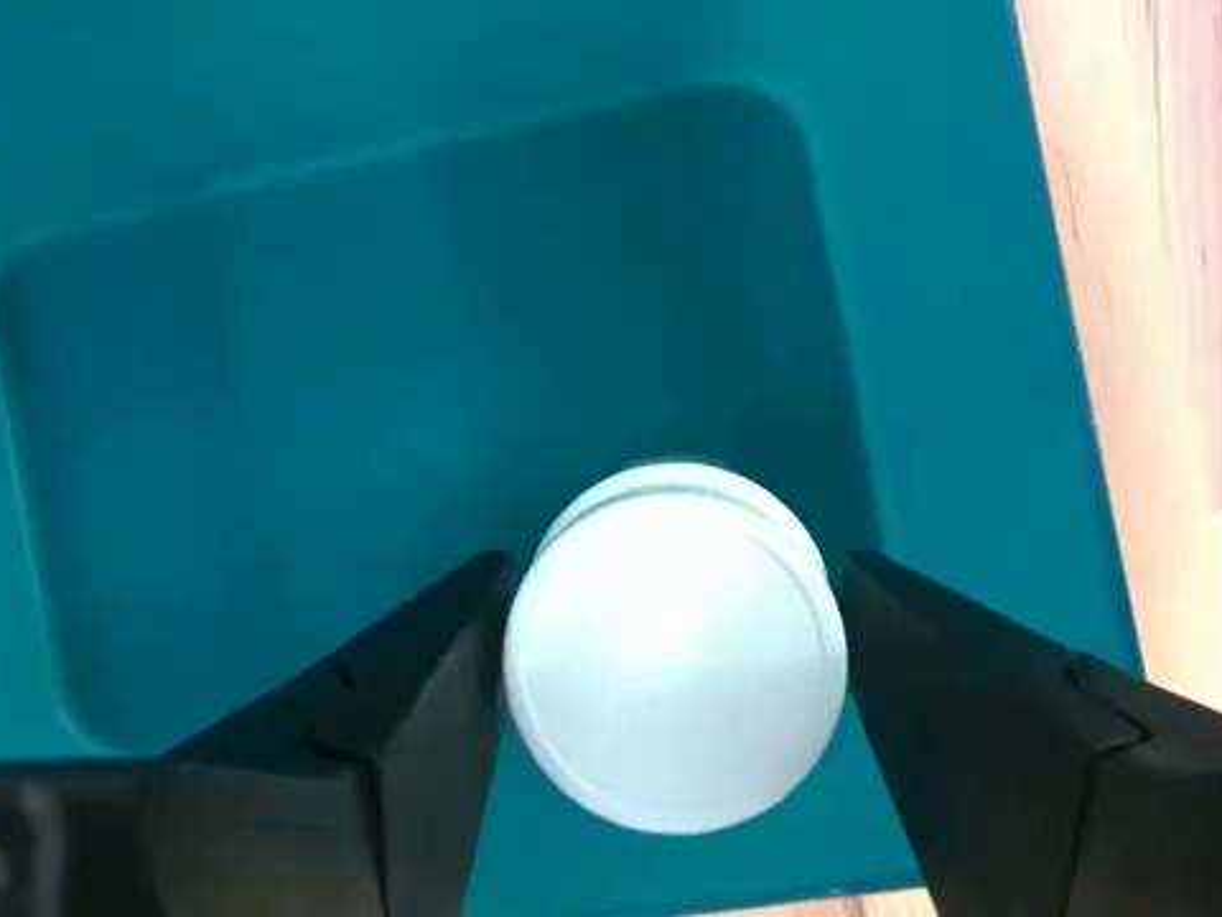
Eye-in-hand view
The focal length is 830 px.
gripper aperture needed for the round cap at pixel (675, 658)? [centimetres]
3.6

